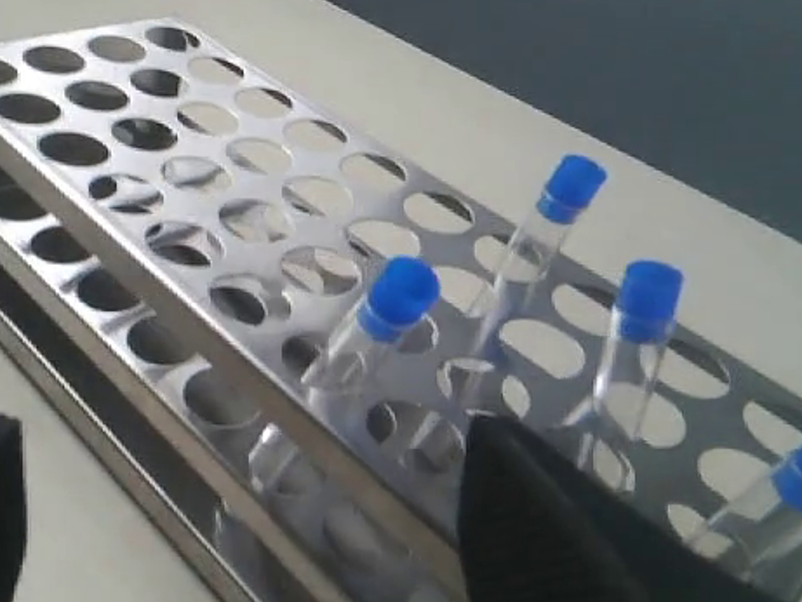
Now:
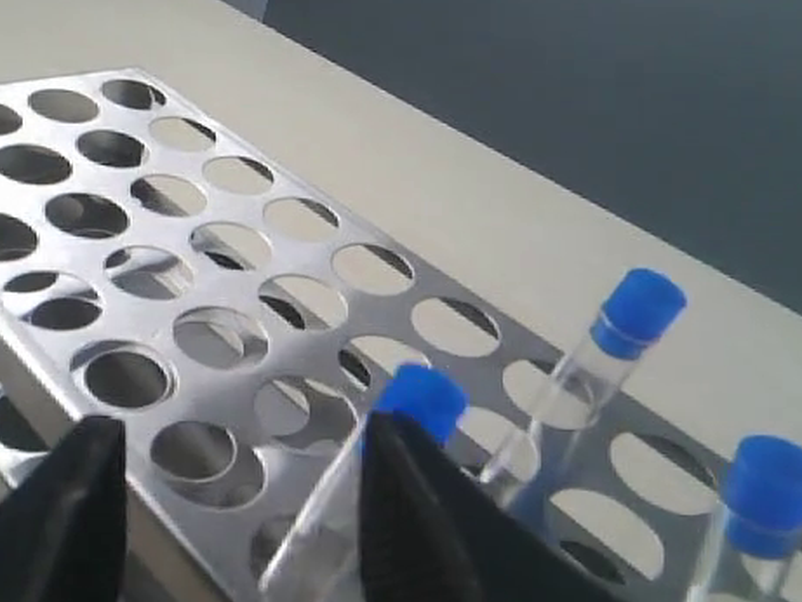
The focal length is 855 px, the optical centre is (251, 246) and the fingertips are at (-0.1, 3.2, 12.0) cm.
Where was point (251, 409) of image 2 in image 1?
[279, 267]
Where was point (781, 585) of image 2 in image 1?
[658, 370]
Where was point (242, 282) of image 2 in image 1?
[269, 182]
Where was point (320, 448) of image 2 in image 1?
[333, 293]
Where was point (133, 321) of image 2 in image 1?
[188, 210]
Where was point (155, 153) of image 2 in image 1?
[194, 86]
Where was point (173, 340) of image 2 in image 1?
[219, 222]
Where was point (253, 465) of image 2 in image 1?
[282, 302]
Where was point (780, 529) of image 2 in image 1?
[655, 320]
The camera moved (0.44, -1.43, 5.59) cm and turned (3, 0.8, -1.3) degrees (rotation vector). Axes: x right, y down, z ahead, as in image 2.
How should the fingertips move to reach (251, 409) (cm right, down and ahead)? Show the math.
Same point in image 1: (279, 267)
Lens distortion: small
Without the rotation = (279, 267) rotated by (-3, -0.8, 1.3) degrees = (266, 312)
Shift in y = 312 - 409 = -97 px
Pixels from centre = 312 - 246 = 66 px
Depth = (focal length * move down - pixels from centre * move ahead) / shift = (855 * (-1.43) - 66 * 5.59) / (-97) = (-1222.65 - 368.94) / (-97) = -1591.59 / (-97) = 16.4 cm
Right of the camera = (x - centre x) * depth / focal length = (251 - 251) * 16.4 / 855 = 0.0 cm
Down from the camera = (y - centre y) * depth / focal length = (409 - 246) * 16.4 / 855 = 3.1 cm
Offset = (right, down, depth) - fingertips = (0.0, 3.1, 16.4) - (-0.1, 3.2, 12.0) = (0.1, -0.1, 4.4) cm
Is that point where the fingertips would close? no
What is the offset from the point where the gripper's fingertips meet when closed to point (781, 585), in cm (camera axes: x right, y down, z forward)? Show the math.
Same point in image 1: (658, 370)
Lens distortion: small
Without the rotation = (658, 370) rotated by (-3, -0.8, 1.3) degrees = (644, 424)
Shift in y = 424 - 585 = -161 px
Pixels from centre = 424 - 246 = 178 px
Depth = (focal length * move down - pixels from centre * move ahead) / shift = (855 * (-1.43) - 178 * 5.59) / (-161) = (-1222.65 - 995.02) / (-161) = -2217.67 / (-161) = 13.8 cm
Right of the camera = (x - centre x) * depth / focal length = (781 - 251) * 13.8 / 855 = 8.6 cm
Down from the camera = (y - centre y) * depth / focal length = (585 - 246) * 13.8 / 855 = 5.5 cm
Offset = (right, down, depth) - fingertips = (8.6, 5.5, 13.8) - (-0.1, 3.2, 12.0) = (8.7, 2.3, 1.8) cm
Is that point where the fingertips would close? no
